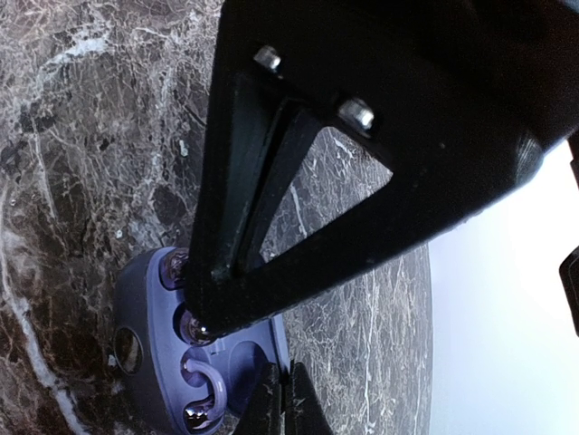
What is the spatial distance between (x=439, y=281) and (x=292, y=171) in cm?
61.9

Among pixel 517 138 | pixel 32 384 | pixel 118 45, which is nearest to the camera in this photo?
pixel 517 138

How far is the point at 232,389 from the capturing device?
89 mm

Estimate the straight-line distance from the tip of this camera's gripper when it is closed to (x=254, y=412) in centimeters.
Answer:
3.0

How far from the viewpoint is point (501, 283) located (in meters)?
0.51

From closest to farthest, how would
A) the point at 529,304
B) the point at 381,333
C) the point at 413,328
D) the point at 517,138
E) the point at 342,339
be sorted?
the point at 517,138 < the point at 342,339 < the point at 381,333 < the point at 413,328 < the point at 529,304

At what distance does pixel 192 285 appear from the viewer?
76mm

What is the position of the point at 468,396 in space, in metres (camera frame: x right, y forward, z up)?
(0.407, 0.513, -0.387)

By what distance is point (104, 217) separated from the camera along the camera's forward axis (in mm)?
102

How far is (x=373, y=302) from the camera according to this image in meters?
0.29

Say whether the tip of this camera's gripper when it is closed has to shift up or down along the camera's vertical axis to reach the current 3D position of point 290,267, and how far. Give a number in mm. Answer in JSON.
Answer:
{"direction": "up", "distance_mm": 43}

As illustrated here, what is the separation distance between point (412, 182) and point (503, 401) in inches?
29.16

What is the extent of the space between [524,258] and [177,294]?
654 mm

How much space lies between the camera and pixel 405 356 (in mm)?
378

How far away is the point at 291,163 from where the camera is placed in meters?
0.08

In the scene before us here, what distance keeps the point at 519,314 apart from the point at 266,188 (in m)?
0.66

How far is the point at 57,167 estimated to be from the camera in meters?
0.09

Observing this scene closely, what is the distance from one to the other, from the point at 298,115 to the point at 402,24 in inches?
1.70

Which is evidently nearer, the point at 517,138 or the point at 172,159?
the point at 517,138

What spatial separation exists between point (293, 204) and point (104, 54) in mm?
143

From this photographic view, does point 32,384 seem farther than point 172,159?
No

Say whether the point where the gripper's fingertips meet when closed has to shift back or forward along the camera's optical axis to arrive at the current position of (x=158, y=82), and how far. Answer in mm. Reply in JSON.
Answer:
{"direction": "forward", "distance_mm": 35}

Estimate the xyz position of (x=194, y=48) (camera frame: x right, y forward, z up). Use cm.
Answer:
(-4.8, 14.8, 9.3)

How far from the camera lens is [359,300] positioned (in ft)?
0.88

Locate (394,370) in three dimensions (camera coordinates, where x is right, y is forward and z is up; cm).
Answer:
(14.1, 33.6, -18.8)

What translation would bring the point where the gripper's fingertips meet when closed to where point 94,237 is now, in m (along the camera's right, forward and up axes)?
(-0.067, 0.004, 0.045)
